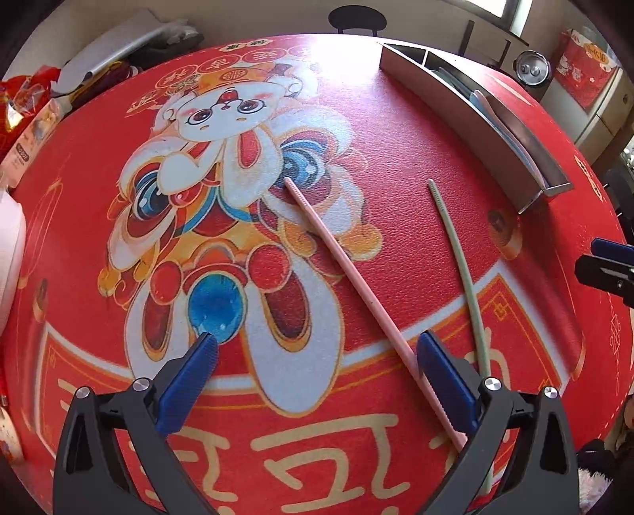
| camera-to-spot at 141,174 distance | 0.163 m |
| estimated depth of the spot at 222,139 | 0.176 m |
| the spot at 443,340 camera depth | 0.117 m |
| the spot at 291,276 range from camera | 0.130 m |
| closer one (the spot at 155,240, the spot at 221,457) | the spot at 221,457 |
| measured depth of the spot at 330,336 | 0.118 m |
| the spot at 141,174 ↔ the spot at 155,240 distance | 0.081 m |
